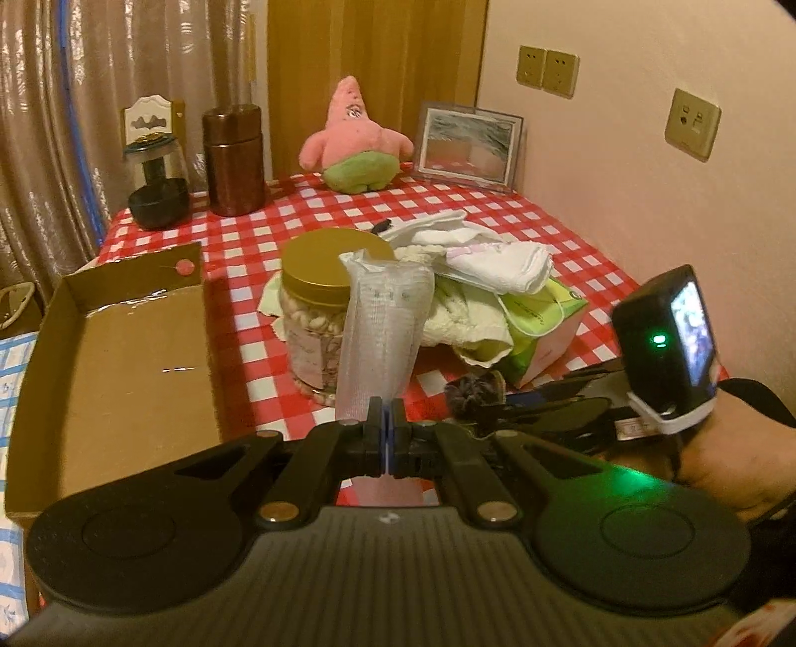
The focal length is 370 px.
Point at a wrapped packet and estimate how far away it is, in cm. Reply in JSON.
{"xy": [380, 334], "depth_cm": 15.6}
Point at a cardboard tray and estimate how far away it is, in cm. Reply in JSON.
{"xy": [119, 369], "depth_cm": 33.9}
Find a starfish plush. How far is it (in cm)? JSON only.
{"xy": [355, 137], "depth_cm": 63.7}
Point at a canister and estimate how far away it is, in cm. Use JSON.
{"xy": [233, 160], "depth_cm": 57.0}
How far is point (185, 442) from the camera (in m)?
0.29
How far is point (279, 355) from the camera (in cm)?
39.0
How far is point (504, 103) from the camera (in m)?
0.73
